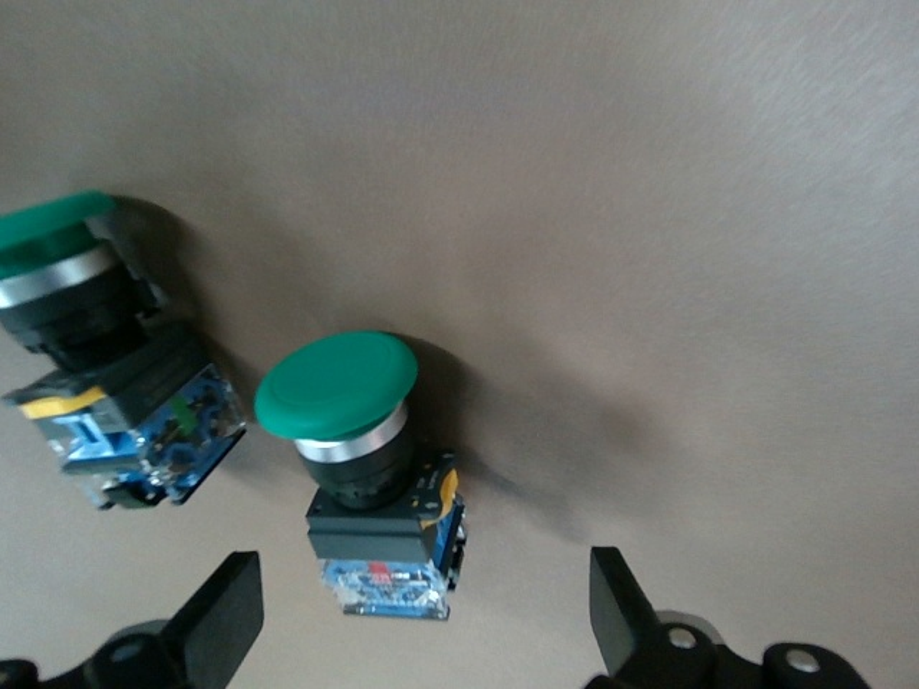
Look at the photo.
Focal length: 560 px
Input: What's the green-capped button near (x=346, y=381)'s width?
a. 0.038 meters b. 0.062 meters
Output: a
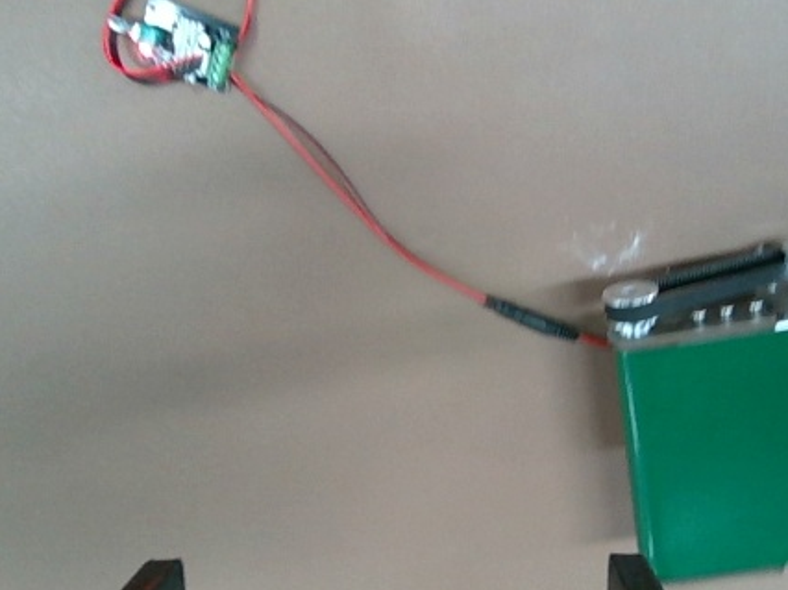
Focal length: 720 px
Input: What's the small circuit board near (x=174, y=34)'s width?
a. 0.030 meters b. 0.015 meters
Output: a
